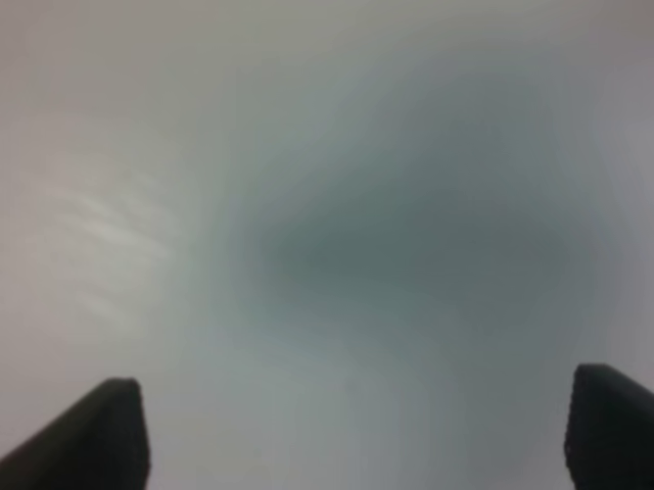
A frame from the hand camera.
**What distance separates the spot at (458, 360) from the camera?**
27.8 cm

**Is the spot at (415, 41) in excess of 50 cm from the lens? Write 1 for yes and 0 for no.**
0

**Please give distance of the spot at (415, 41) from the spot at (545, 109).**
6.4 cm

